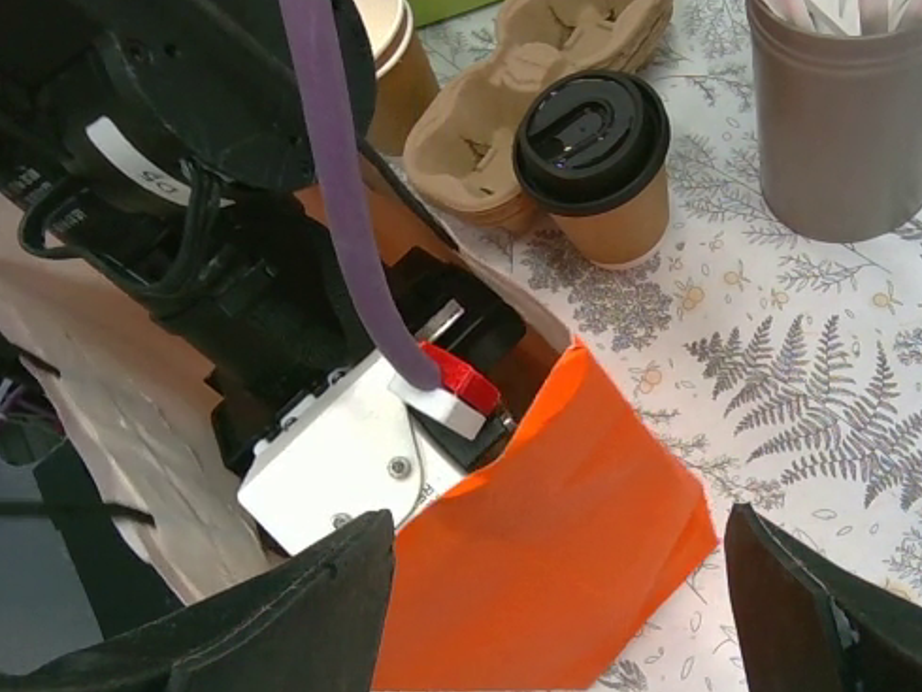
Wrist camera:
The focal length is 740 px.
**you're the gripper. is the coffee less than 40 centimetres from your fingertips?**
yes

**How far forward, along the gripper's axis, is the grey cup from the tips of the jaws? Reply in plain English.**
Along the gripper's pointing direction, the grey cup lies ahead of the fingertips by 25.9 centimetres.

**How far laterally do the gripper fingers have to travel to be aligned with the grey cup? Reply in plain English.**
To line the gripper up with the grey cup, it needs to move 13.4 centimetres right.

